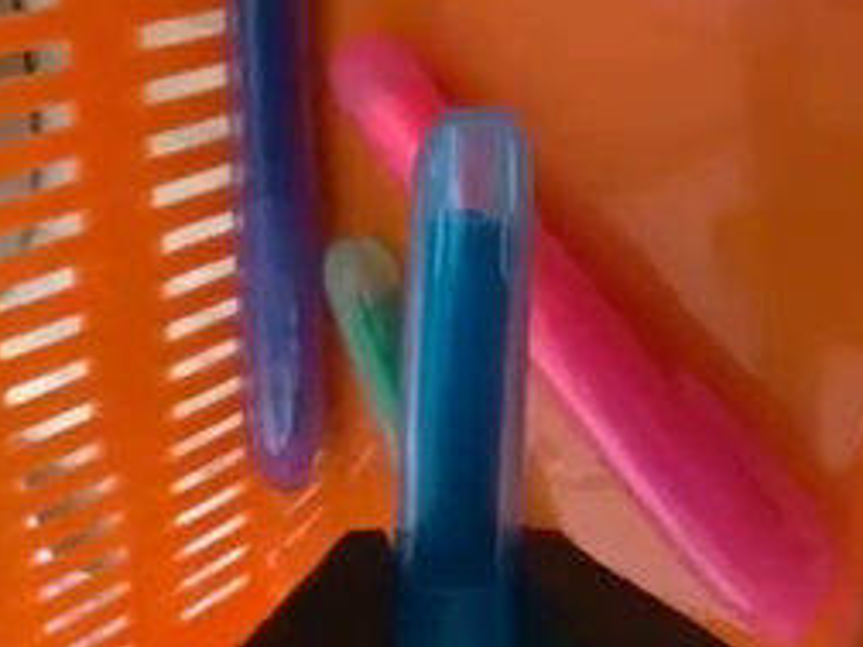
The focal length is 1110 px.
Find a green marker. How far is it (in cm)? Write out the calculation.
Location: (364, 316)
Edge pixels: (359, 236), (373, 421)
Apparent span = sqrt((373 - 359)^2 + (421 - 236)^2) = 186 px
True span ≈ 2.6 cm
Depth = focal length * true span / apparent span = 1110 * 2.6 / 186 = 15.5 cm
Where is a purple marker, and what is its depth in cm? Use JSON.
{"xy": [265, 148], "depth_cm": 14.4}
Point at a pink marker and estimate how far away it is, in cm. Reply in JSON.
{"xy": [607, 388], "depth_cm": 12.7}
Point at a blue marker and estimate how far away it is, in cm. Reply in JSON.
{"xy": [460, 525], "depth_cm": 9.4}
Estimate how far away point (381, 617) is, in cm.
8.5
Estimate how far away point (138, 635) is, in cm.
17.3
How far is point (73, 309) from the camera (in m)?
0.142
